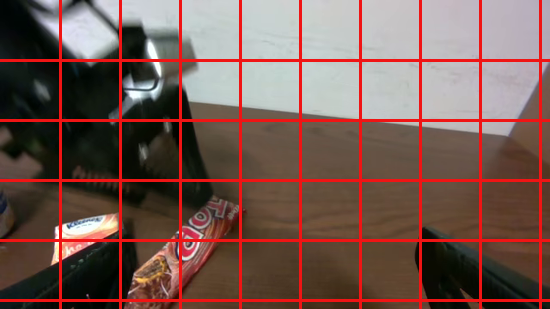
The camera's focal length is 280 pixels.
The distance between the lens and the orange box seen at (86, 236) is 0.246 m.
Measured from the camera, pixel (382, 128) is 0.604 m away.
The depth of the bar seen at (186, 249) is 0.261 m.
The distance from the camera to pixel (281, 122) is 0.574 m.
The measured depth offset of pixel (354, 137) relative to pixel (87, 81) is 0.396 m.
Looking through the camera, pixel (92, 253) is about 0.076 m away.
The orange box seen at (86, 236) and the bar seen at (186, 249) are 0.087 m apart.
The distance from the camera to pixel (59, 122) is 0.135 m.
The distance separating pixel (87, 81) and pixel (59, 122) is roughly 0.030 m.
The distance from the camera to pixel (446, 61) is 0.557 m.
